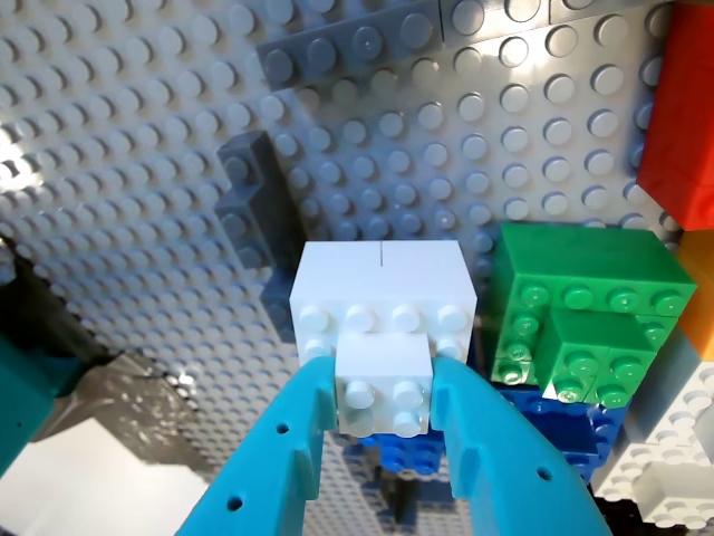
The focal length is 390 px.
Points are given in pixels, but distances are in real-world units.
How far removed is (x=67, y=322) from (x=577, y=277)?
151mm

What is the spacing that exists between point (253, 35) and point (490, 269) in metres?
0.069

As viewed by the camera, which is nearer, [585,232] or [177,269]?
[585,232]

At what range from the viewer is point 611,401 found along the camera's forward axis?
0.227 feet

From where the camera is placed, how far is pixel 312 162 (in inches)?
3.30

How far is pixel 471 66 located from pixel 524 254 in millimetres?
35

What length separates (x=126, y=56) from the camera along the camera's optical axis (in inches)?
3.02

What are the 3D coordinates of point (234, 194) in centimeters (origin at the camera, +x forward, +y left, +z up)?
(7.5, 2.4, 1.4)

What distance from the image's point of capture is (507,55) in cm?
6.6

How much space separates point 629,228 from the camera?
0.081 m

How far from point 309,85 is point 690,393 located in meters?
0.099

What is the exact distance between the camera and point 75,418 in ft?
0.534

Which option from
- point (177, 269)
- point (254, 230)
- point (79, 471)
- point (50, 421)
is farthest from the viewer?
point (79, 471)

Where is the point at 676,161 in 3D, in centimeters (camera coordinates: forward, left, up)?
(6.1, -5.0, 1.6)

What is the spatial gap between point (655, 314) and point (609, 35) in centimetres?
4.8

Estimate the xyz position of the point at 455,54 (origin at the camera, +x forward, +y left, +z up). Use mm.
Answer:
(68, -17, 37)

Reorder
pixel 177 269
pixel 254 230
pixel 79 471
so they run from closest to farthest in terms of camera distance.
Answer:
pixel 254 230 → pixel 177 269 → pixel 79 471

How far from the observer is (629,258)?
7.2cm

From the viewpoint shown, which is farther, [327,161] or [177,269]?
[177,269]

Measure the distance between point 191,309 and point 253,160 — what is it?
0.208ft

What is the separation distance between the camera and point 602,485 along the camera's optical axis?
0.352 ft

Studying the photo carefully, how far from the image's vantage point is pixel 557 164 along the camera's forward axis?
7.5cm

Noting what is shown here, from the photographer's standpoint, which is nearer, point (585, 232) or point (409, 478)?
point (585, 232)
